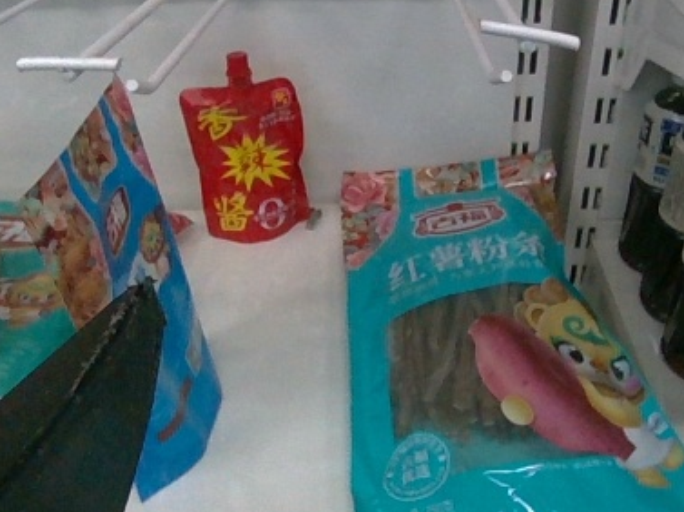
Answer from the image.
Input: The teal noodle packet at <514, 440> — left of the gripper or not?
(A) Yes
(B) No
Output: B
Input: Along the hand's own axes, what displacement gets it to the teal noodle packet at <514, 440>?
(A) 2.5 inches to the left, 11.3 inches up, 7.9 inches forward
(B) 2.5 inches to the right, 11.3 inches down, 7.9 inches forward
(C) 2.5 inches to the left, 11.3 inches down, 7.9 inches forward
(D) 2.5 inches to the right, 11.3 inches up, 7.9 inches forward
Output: B
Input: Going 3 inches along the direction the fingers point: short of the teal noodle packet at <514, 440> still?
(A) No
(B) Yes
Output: B
